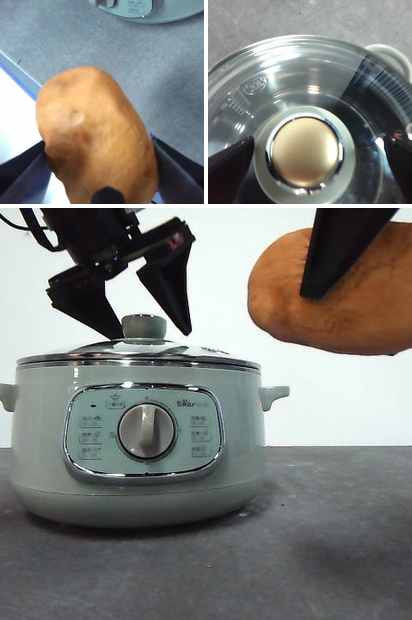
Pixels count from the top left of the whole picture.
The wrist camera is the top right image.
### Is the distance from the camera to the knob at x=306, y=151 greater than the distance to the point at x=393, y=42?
No.

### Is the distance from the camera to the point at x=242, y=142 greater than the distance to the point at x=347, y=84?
No.

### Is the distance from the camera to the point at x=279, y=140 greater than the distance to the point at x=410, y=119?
No.

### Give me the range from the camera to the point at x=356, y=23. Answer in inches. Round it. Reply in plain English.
The distance from the camera to the point at x=356, y=23 is 15 inches.

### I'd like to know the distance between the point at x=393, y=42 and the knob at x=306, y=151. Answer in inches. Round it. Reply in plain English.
A string stretched from the point at x=393, y=42 to the knob at x=306, y=151 would measure 14 inches.

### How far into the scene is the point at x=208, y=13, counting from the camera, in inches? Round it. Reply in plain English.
The picture puts the point at x=208, y=13 at a depth of 15 inches.

